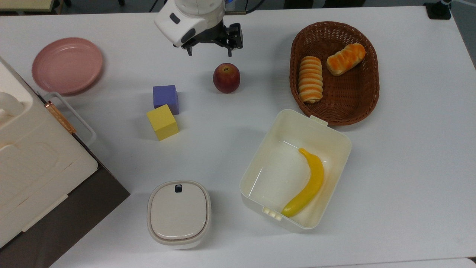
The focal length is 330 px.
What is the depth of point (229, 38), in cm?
72.8
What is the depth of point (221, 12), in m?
0.585
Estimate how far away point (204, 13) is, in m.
0.557
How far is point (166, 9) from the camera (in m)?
0.574
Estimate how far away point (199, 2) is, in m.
0.532
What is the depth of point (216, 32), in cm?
63.9
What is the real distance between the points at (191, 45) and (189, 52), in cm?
4.6
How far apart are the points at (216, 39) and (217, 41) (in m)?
0.008
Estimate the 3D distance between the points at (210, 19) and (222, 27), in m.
0.078
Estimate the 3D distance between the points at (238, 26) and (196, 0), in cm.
16.6
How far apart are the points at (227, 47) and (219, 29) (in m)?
0.083
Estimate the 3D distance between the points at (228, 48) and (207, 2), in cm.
19.5
